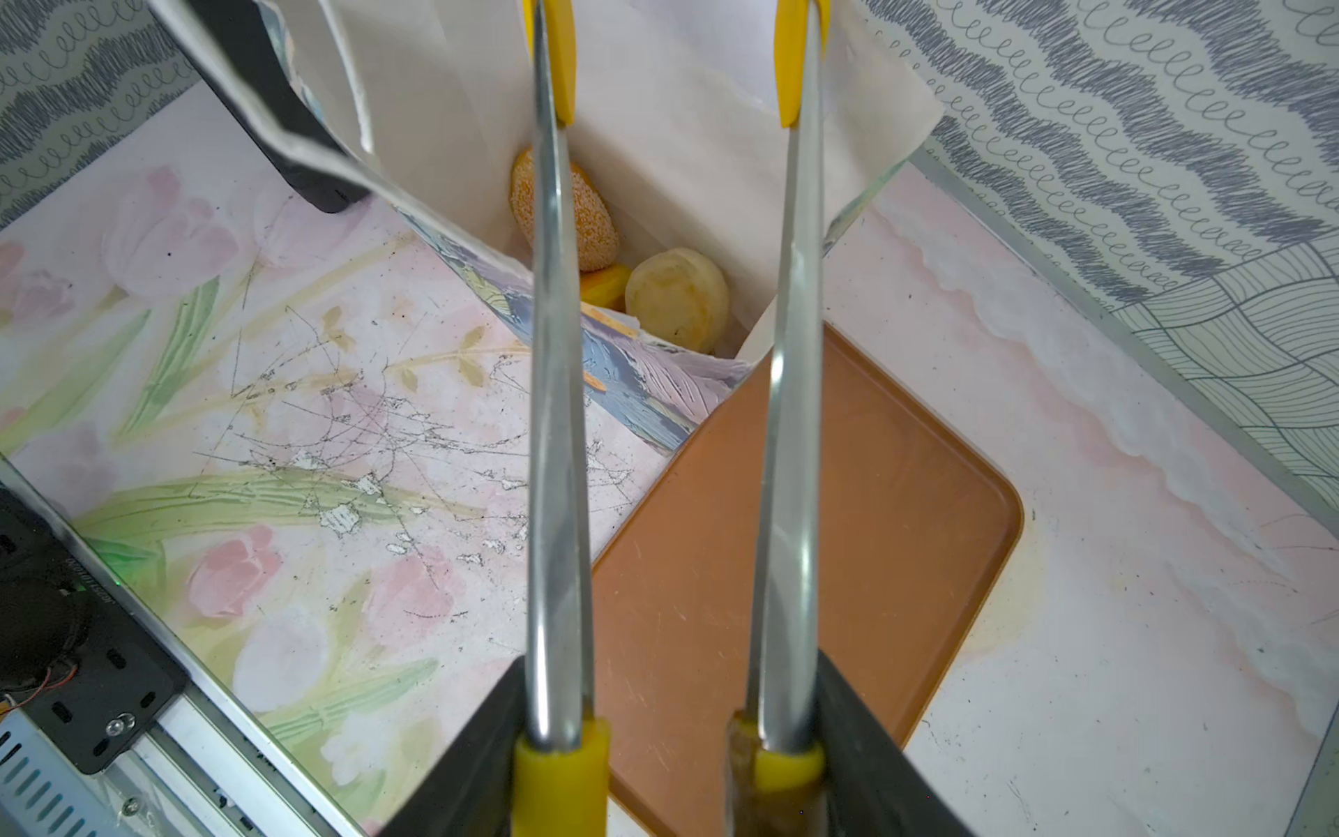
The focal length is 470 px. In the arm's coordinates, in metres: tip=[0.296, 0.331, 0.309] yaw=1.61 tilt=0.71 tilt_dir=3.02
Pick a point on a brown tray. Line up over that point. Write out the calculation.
Brown tray: pixel (923, 513)
Where the gripper would land: (617, 568)
Gap right in the image ≈ 0.261 m
Gap up in the image ≈ 0.043 m
Image right, in the arm's axes = (cos(yaw), sin(yaw)) = (cos(1.61), sin(1.61)) = (-0.039, 0.999)
Image up, in the arm's axes = (-sin(yaw), cos(yaw)) = (-0.999, -0.039)
Move = gap right × image right + gap up × image up = 0.261 × (-0.039, 0.999) + 0.043 × (-0.999, -0.039) = (-0.053, 0.259) m
Goal = tip + move = (0.296, 0.331) + (-0.053, 0.259) = (0.243, 0.590) m
Distance to move = √((-0.053)² + 0.259²) = 0.264 m
Already lined up (within 0.02 m)? 0.264 ≥ 0.02, so no
